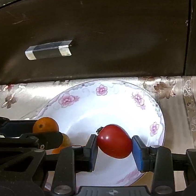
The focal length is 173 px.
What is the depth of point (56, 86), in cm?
32.1
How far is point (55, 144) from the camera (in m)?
0.167
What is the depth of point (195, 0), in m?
0.189
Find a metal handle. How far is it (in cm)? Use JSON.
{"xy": [48, 49], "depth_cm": 26.3}
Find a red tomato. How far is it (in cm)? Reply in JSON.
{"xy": [114, 141], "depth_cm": 13.7}
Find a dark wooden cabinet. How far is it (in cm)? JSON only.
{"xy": [102, 26], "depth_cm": 24.3}
